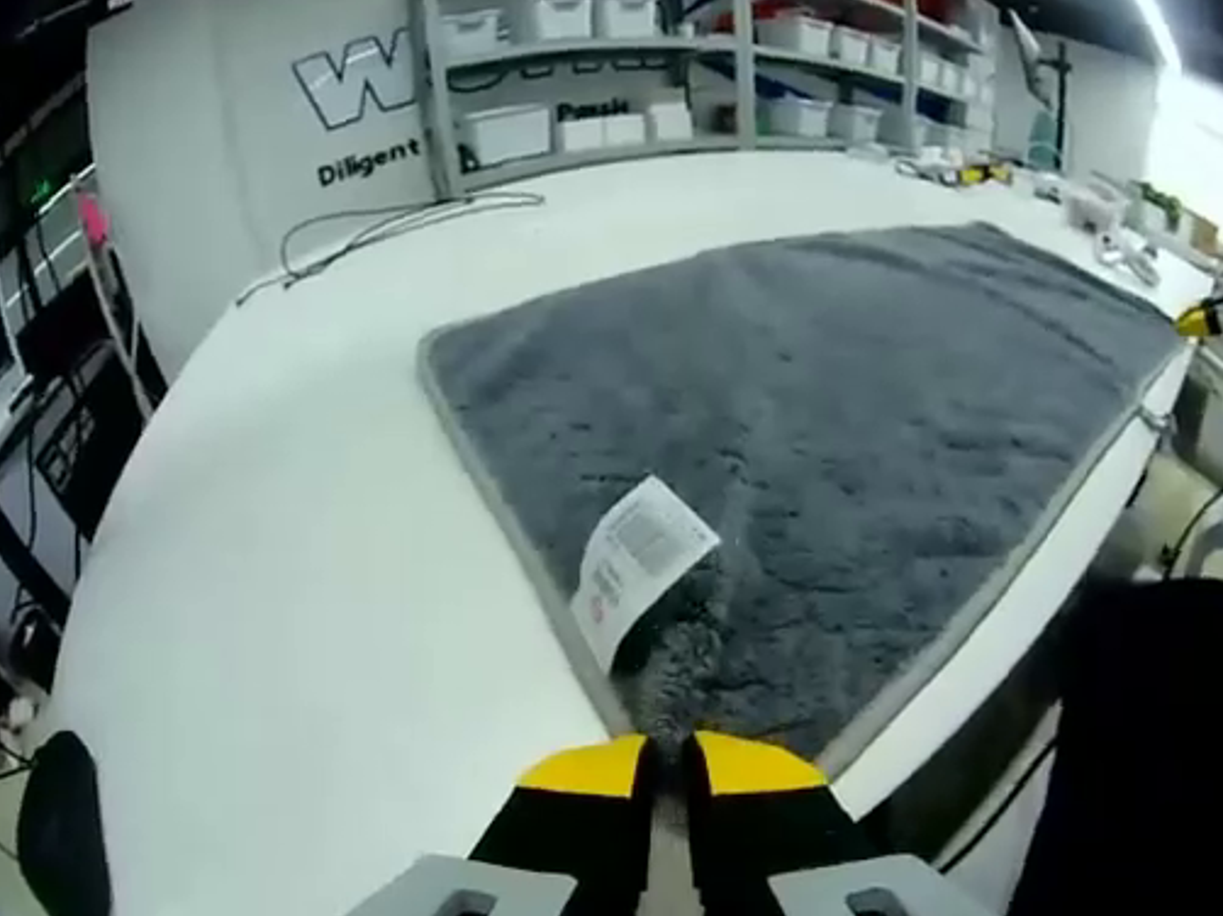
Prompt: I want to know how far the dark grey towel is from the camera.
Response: 22.5 centimeters

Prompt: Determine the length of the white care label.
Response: 4.7 centimeters

